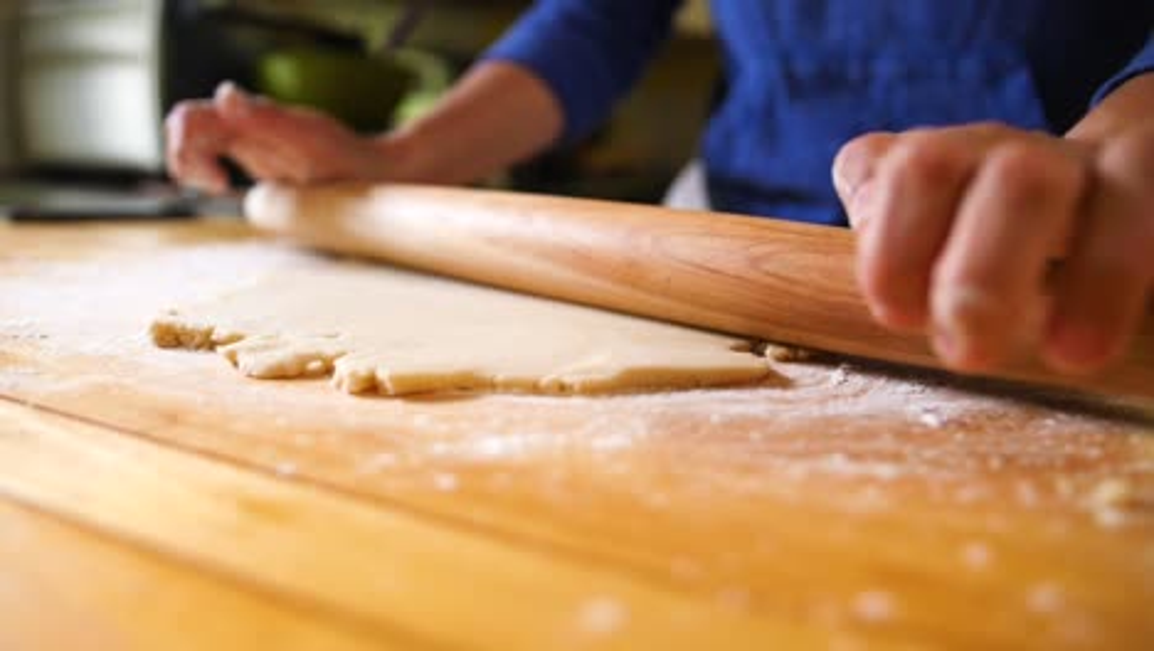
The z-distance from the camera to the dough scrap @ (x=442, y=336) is 0.55 meters.
